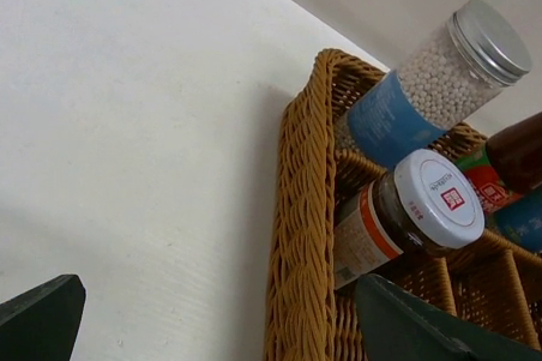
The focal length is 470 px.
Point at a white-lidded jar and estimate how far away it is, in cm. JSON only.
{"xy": [474, 55], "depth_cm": 27.3}
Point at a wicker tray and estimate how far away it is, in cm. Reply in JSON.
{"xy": [306, 349], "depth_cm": 22.2}
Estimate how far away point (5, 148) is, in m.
0.26
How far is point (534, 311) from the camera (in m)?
0.42
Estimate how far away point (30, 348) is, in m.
0.11
